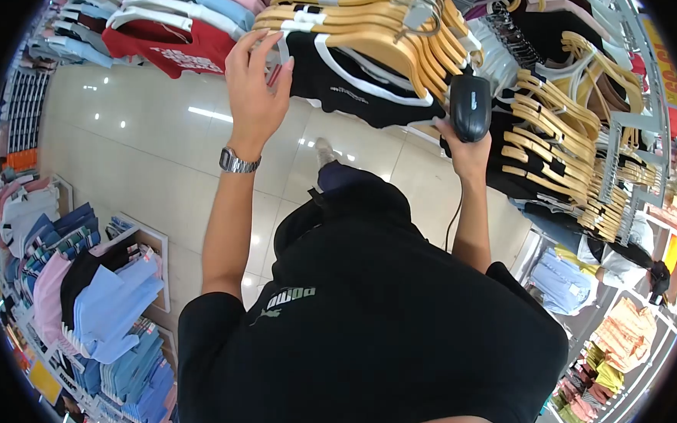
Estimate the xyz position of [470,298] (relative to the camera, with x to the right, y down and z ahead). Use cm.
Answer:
(26.8, 17.9, 40.2)

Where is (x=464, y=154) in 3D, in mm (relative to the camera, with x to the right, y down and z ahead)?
(195, -88, 320)

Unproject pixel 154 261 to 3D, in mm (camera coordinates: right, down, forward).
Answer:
(-1072, 298, 1034)

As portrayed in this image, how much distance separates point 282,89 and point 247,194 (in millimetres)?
159

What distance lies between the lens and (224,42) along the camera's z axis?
12.60 inches

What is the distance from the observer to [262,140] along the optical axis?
28.9 centimetres

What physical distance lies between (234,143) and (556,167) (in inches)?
24.17

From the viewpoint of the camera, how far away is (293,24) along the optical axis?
0.829ft

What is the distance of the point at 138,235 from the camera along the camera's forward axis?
116.8cm

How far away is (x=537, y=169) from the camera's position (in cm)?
34.1

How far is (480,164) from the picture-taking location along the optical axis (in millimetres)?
322

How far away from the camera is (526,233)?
5.019ft

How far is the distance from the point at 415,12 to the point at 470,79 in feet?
0.586

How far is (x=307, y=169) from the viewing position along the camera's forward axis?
126.1 centimetres

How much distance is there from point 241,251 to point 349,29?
372 mm

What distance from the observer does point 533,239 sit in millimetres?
1474
